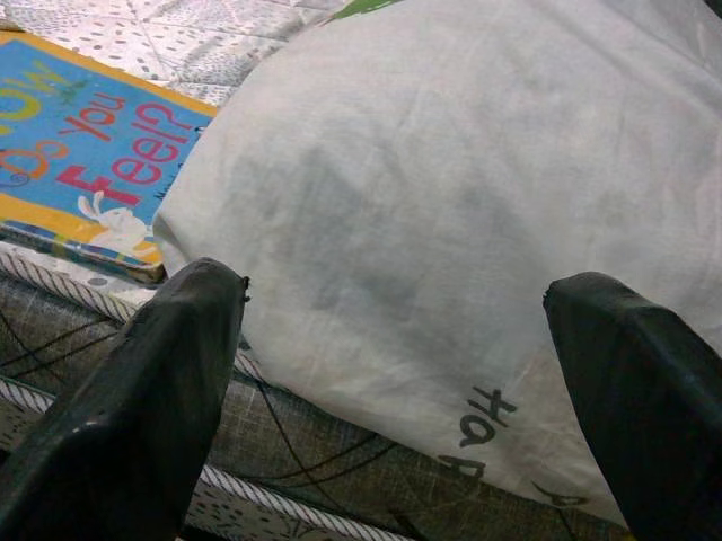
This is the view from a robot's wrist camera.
### Distance from camera: which is greater, the point at (97, 379) or the point at (285, 258)?
The point at (285, 258).

### Distance from camera: which is greater, the point at (574, 121) or the point at (43, 153)?
The point at (43, 153).

### Distance from camera: which is greater, the point at (168, 346) or the point at (258, 60)?
The point at (258, 60).

